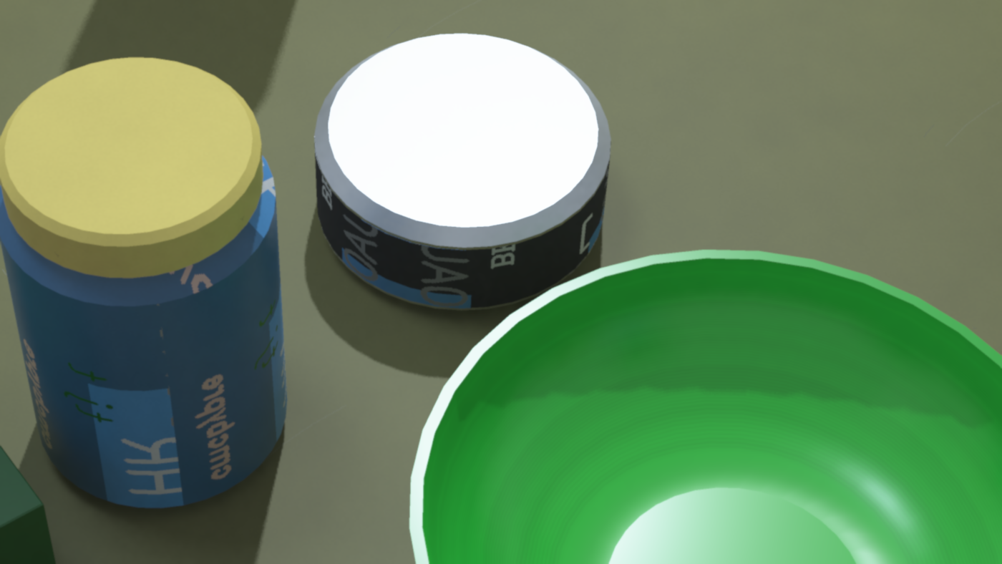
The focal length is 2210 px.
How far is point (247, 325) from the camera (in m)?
0.54
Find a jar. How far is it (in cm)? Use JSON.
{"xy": [145, 279], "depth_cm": 51.5}
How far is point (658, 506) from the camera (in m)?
0.59
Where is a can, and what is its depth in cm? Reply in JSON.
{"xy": [461, 171], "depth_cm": 62.1}
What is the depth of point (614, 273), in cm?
58.8
